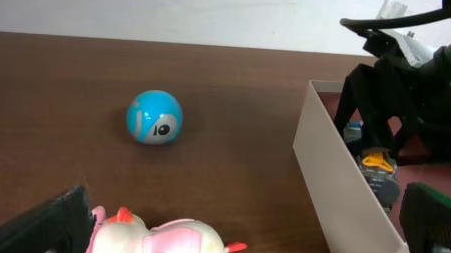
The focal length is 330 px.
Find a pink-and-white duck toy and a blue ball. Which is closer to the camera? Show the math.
Pink-and-white duck toy: at (181, 244), depth ~ 21.0 cm
Blue ball: at (154, 112), depth ~ 33.2 cm
Depths: 21.0 < 33.2
Closer to the camera: pink-and-white duck toy
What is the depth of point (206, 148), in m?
0.370
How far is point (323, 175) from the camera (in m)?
0.302
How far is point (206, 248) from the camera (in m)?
0.219
